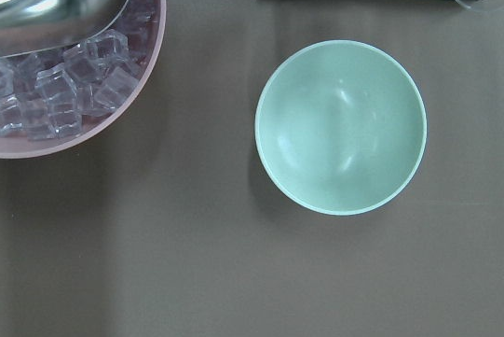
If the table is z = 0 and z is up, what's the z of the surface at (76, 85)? 5.9 centimeters
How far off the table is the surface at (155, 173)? 0.0 centimeters
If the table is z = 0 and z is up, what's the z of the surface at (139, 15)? 6.4 centimeters
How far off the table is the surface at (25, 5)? 9.9 centimeters
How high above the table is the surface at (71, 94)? 5.7 centimeters
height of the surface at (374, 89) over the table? 3.1 centimeters
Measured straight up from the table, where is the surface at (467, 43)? 0.0 centimeters
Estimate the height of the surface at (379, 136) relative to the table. 2.3 centimeters
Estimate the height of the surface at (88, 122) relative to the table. 5.5 centimeters
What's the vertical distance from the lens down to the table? 38.0 centimeters
